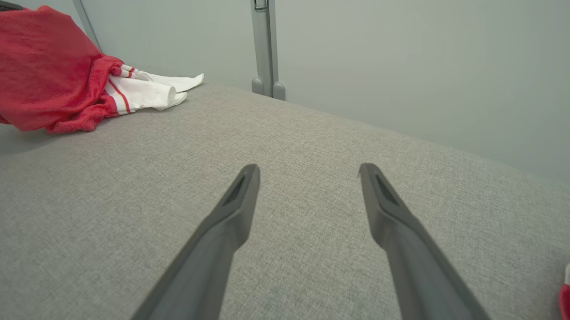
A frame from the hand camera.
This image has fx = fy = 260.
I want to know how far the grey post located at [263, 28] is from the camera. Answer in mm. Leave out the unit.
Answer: 643
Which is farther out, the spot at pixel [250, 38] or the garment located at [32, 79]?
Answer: spot at pixel [250, 38]
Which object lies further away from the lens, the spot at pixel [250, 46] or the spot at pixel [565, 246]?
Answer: spot at pixel [250, 46]
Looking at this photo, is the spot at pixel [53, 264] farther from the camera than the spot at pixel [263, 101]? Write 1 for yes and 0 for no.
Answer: 0
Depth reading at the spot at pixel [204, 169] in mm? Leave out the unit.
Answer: 233
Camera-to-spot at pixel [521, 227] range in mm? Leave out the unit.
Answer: 176
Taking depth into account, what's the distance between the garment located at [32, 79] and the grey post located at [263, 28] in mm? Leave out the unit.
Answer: 504
